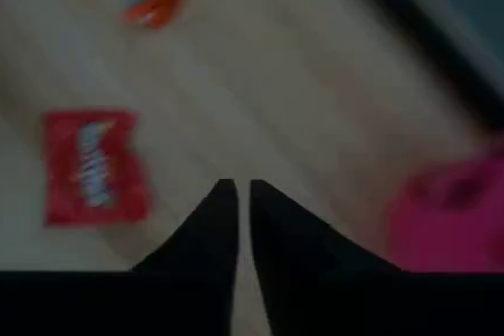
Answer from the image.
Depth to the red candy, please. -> 27.0cm
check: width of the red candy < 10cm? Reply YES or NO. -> YES
